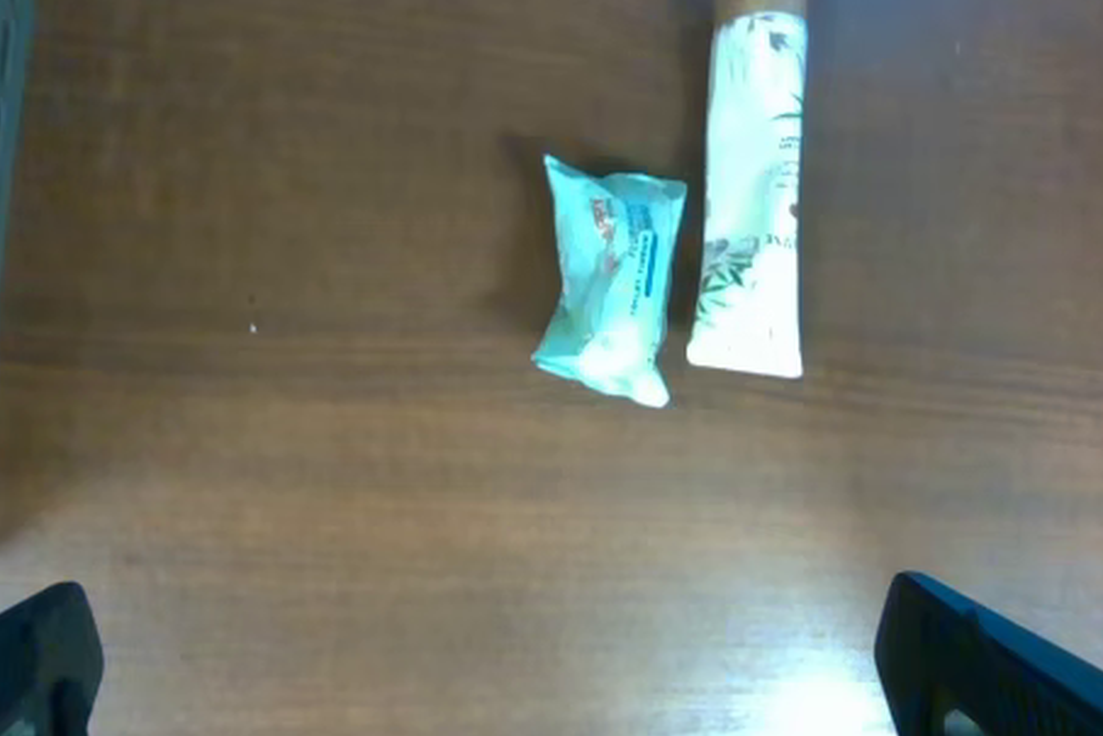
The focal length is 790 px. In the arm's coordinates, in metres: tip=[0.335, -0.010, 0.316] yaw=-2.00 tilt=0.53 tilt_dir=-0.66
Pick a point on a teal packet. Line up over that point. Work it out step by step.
Teal packet: at (619, 210)
Where the gripper would land: (410, 441)
Offset right in the image ≈ 0.102 m
Offset up in the image ≈ 0.119 m
Image right, in the arm's axes = (cos(yaw), sin(yaw)) = (cos(-2.00), sin(-2.00)) = (-0.416, -0.909)
Image up, in the arm's axes = (-sin(yaw), cos(yaw)) = (0.909, -0.416)
Move = offset right × image right + offset up × image up = 0.102 × (-0.416, -0.909) + 0.119 × (0.909, -0.416) = (0.066, -0.142) m
Target = tip + move = (0.335, -0.010) + (0.066, -0.142) = (0.401, -0.152) m
Distance to move = √(0.066² + (-0.142)²) = 0.157 m
Already lined up (within 0.02 m)? 0.157 ≥ 0.02, so no
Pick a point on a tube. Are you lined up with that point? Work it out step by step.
Tube: at (748, 291)
Where the gripper would land: (410, 441)
Offset right in the image ≈ 0.167 m
Offset up in the image ≈ 0.079 m
Image right, in the arm's axes = (cos(yaw), sin(yaw)) = (cos(-2.00), sin(-2.00)) = (-0.416, -0.909)
Image up, in the arm's axes = (-sin(yaw), cos(yaw)) = (0.909, -0.416)
Move = offset right × image right + offset up × image up = 0.167 × (-0.416, -0.909) + 0.079 × (0.909, -0.416) = (0.002, -0.185) m
Target = tip + move = (0.335, -0.010) + (0.002, -0.185) = (0.337, -0.195) m
Distance to move = √(0.002² + (-0.185)²) = 0.185 m
Lined up (within 0.02 m)? 0.185 ≥ 0.02, so no
